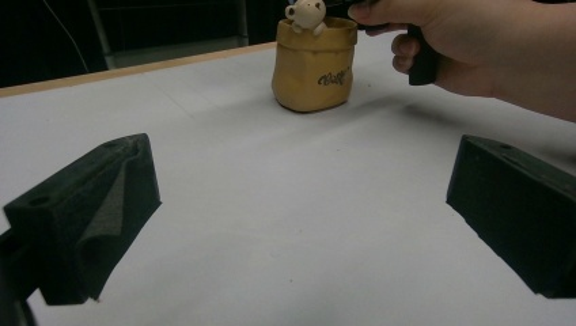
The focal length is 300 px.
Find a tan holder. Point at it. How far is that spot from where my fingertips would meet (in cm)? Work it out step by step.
Where the fingertips would meet: at (301, 150), depth: about 10.8 cm
Tan holder: at (313, 78), depth: about 27.3 cm
Ahead = object depth - fingertip depth = 27.3 - 10.8 = 16.5 cm
Right of the fingertips: about 1.8 cm
Down from the fingertips: about -7.4 cm
Straight-line distance = sqrt(ahead^2 + right^2 + down^2) = sqrt(16.5^2 + 1.8^2 + (-7.4)^2) = 18.2 cm
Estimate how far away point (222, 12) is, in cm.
162.4
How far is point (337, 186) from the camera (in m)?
0.207
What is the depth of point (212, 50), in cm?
169.7
